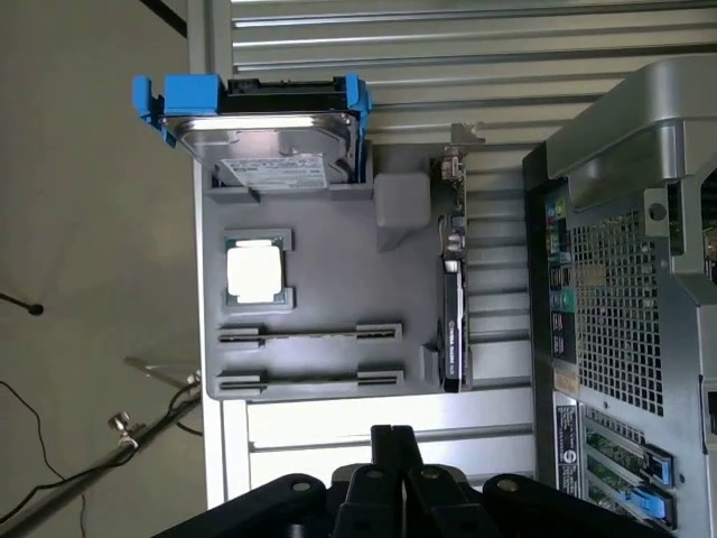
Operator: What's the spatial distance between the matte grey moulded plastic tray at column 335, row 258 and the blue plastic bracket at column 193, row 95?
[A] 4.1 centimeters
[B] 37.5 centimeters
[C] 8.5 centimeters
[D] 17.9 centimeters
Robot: D
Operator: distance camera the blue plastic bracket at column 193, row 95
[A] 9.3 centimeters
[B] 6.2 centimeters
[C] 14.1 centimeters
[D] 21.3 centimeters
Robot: D
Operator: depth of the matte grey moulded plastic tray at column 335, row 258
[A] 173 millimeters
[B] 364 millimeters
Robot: B
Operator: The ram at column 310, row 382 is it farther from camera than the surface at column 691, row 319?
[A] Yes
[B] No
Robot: A
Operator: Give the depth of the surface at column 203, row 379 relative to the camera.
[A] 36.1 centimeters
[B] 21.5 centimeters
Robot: A
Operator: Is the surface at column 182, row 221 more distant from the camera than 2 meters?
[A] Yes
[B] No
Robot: B
